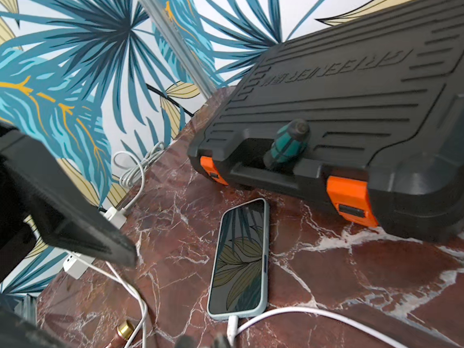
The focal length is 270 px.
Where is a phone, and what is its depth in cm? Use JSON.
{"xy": [238, 257], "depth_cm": 34.4}
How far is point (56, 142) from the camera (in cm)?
67.2
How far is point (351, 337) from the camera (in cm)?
22.6
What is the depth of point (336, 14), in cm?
44.5
